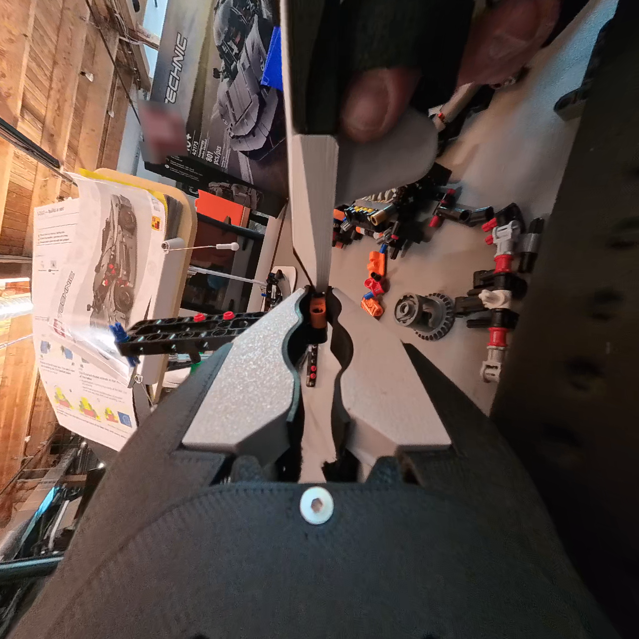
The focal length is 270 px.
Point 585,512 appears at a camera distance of 0.075 m.
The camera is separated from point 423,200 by 0.189 m.
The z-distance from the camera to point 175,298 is 0.374 m.
